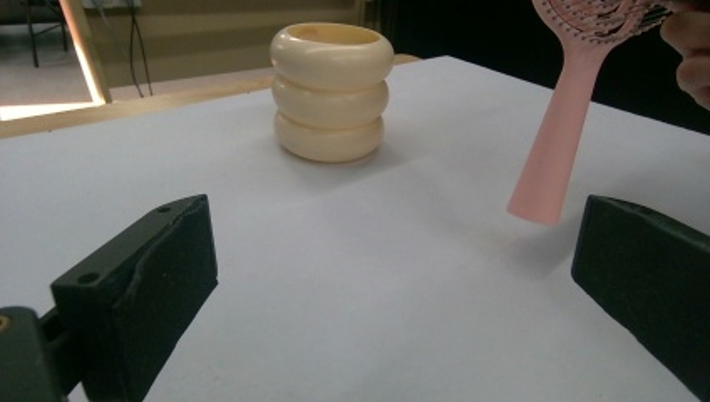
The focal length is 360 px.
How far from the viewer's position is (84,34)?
47.88 inches

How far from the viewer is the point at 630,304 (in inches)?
3.14

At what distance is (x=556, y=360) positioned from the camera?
185 millimetres

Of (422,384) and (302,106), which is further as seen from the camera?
(302,106)

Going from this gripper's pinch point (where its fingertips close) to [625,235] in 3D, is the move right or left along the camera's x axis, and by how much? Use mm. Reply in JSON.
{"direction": "right", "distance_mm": 51}

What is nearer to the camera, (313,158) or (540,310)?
(540,310)

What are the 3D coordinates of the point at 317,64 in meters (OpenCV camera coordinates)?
(-0.028, -0.102, 0.270)

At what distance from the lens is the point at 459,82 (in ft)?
1.764

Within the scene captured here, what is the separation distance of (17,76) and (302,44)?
284.0cm

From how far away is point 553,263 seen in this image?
9.55 inches

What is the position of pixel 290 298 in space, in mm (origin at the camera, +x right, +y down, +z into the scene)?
(-36, 55, 203)

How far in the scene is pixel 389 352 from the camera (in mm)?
182

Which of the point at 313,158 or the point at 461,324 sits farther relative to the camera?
the point at 313,158

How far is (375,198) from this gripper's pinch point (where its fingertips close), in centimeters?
17.6

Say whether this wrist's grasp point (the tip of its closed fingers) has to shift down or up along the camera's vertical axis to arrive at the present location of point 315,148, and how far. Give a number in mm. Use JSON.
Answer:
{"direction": "up", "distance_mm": 47}

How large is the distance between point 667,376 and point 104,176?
0.383m

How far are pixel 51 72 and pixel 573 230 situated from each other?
2.985m

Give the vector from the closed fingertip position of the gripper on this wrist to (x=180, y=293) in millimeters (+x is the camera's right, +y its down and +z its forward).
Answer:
(-47, 18, -35)

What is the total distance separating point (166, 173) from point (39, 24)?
130.20 inches

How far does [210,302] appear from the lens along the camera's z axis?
0.646 feet

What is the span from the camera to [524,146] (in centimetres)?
38.4

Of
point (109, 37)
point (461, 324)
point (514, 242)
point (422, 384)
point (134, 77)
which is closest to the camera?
point (422, 384)

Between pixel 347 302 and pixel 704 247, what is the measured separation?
0.530 ft

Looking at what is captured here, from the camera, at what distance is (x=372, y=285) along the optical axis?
0.216 m

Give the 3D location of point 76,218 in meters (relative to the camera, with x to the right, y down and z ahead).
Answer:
(-0.187, 0.011, 0.242)

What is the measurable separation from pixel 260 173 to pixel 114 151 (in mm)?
131

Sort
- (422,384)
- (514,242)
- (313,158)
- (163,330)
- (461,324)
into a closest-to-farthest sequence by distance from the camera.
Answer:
1. (163,330)
2. (422,384)
3. (461,324)
4. (514,242)
5. (313,158)
